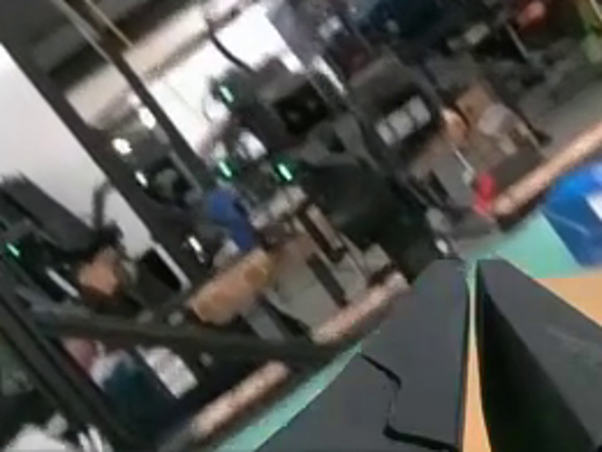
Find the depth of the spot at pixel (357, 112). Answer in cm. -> 62.5 cm.
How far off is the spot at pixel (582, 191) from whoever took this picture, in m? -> 0.551 m.
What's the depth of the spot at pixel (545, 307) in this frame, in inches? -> 3.3 in.
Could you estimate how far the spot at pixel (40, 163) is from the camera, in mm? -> 3548 mm.
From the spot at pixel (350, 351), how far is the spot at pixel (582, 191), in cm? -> 33.7 cm.
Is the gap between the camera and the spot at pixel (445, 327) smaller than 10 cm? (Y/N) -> Y.
